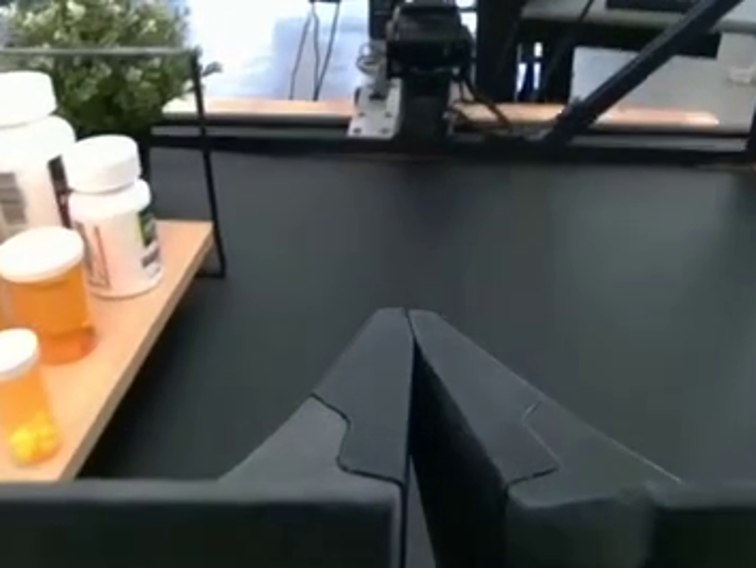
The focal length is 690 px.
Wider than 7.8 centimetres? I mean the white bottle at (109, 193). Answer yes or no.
No
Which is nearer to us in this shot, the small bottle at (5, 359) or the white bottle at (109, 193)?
The small bottle, by the look of it.
